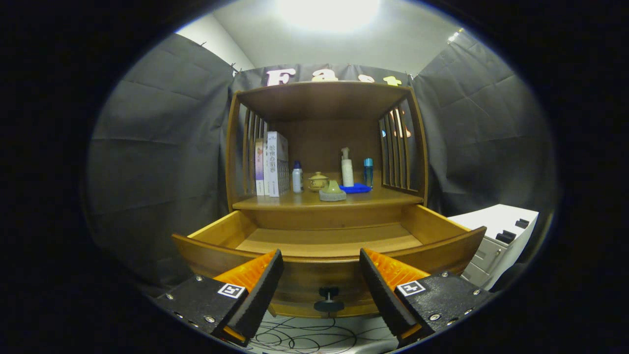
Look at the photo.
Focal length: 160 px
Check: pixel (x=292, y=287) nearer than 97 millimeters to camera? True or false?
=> false
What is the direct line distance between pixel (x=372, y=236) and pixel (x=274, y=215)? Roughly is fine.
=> 300 millimeters
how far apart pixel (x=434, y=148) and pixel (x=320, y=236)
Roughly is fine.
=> 1154 millimeters
